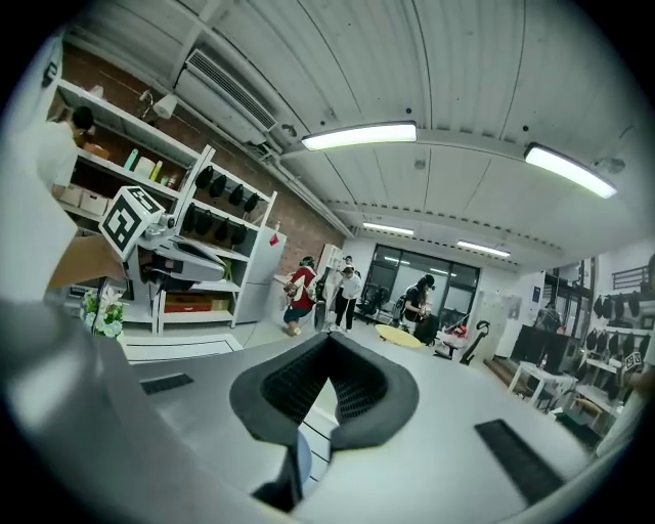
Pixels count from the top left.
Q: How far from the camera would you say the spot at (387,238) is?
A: 5.18 metres
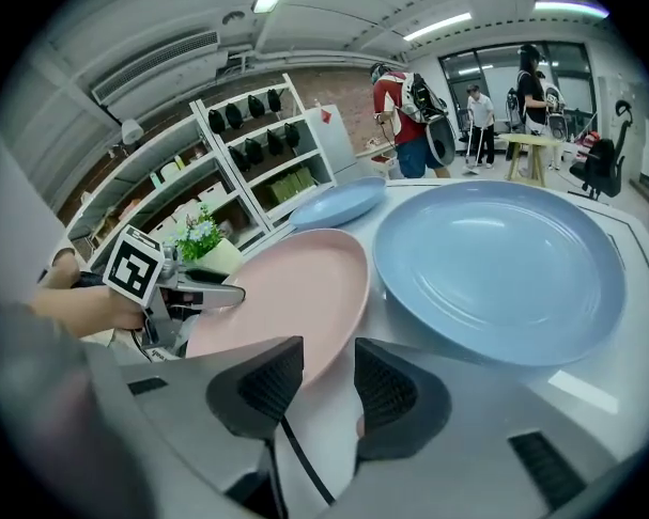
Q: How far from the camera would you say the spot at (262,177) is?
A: 1.48 metres
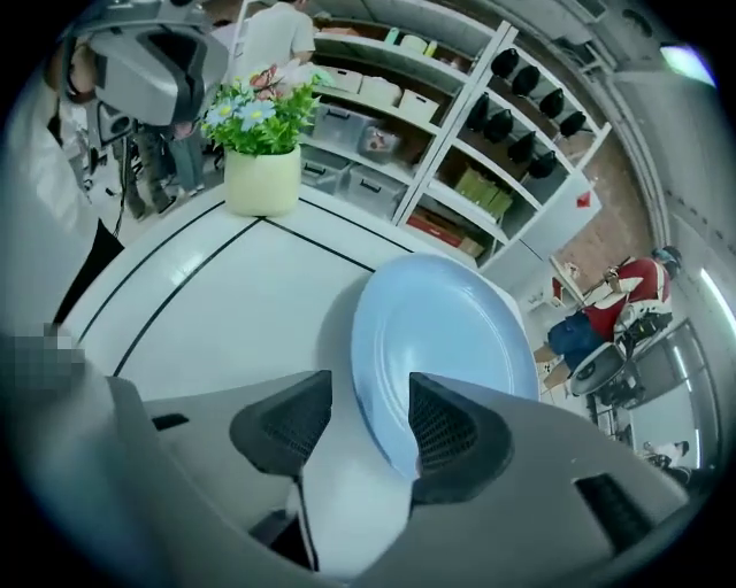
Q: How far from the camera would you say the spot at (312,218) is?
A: 0.24 metres
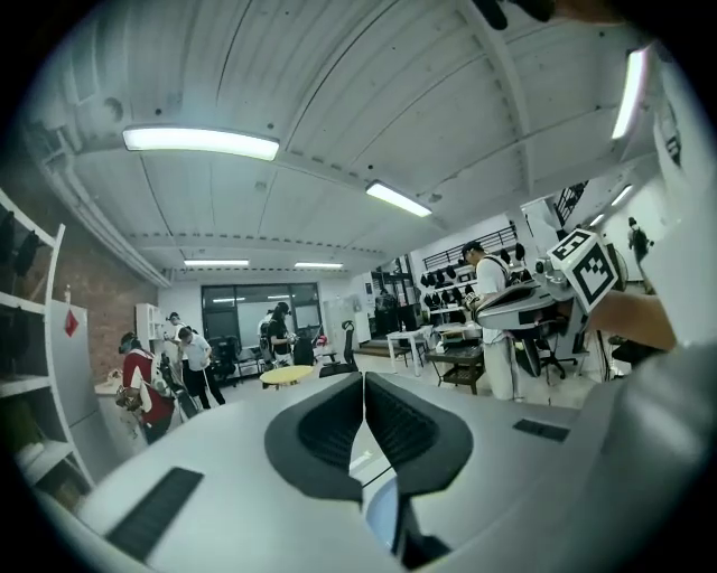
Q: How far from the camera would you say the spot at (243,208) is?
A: 2.02 metres
